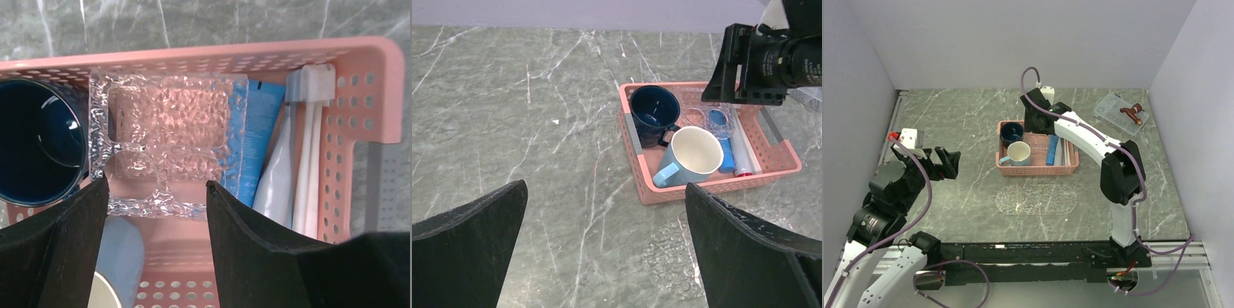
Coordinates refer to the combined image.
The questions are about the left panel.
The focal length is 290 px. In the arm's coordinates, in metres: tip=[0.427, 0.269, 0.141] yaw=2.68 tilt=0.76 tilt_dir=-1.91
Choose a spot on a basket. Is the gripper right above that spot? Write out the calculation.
Basket: pixel (368, 124)
Going straight down, the gripper lands at: (177, 153)
Offset right in the picture: about 0.133 m
Offset up in the picture: about 0.028 m
Picture right, in the arm's axes = (cos(yaw), sin(yaw)) = (cos(2.68), sin(2.68)) = (-0.895, 0.445)
Picture up, in the arm's axes = (-sin(yaw), cos(yaw)) = (-0.445, -0.895)
Move = offset right * picture right + offset up * picture up = 0.133 * (-0.895, 0.445) + 0.028 * (-0.445, -0.895) = (-0.131, 0.034) m
New position = tip + move = (0.427, 0.269) + (-0.131, 0.034) = (0.296, 0.303) m
Distance to move = sqrt((-0.131)^2 + 0.034^2) = 0.135 m
Lined up (within 0.02 m)? 0.135 >= 0.02, so no
